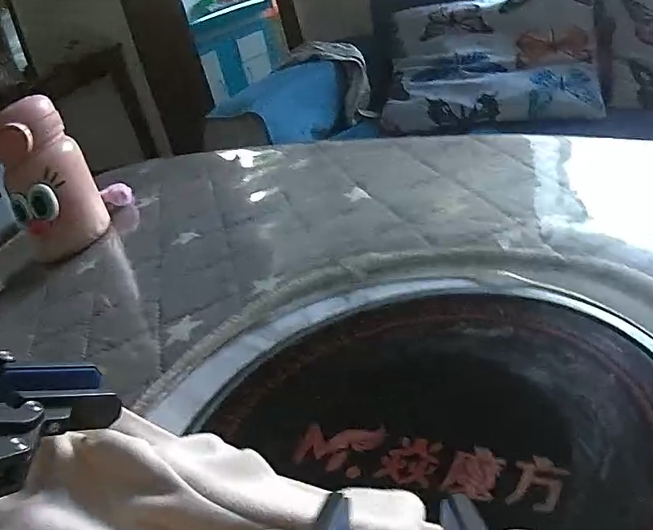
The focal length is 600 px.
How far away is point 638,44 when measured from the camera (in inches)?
54.67

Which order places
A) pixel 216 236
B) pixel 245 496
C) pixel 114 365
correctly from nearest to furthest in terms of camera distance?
pixel 245 496 < pixel 114 365 < pixel 216 236

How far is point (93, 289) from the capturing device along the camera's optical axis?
450 mm

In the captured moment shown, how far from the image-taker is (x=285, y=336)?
0.32 meters

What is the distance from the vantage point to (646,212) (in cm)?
33.6

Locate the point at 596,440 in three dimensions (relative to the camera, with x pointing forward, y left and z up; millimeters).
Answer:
(205, -103, -65)

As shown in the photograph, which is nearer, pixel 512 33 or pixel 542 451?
pixel 542 451

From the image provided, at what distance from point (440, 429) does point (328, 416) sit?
52 mm

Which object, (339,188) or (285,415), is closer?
(285,415)

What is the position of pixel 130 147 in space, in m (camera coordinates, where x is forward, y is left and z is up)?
(2.889, 0.993, 0.614)

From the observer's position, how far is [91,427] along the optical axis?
0.24 meters

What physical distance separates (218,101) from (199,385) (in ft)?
10.39

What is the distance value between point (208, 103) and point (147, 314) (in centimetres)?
265.0

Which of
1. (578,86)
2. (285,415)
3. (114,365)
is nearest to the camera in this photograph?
(285,415)

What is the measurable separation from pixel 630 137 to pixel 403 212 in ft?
3.67

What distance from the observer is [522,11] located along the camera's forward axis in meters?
1.53

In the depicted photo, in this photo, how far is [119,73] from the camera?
8.703 ft

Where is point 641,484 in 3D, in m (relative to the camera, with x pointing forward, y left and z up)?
(0.181, -0.112, -0.076)

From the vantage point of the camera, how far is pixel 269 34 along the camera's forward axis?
11.971 feet

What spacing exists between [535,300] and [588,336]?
0.133ft

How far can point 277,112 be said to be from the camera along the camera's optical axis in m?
1.47

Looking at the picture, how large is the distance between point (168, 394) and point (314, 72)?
1436 mm
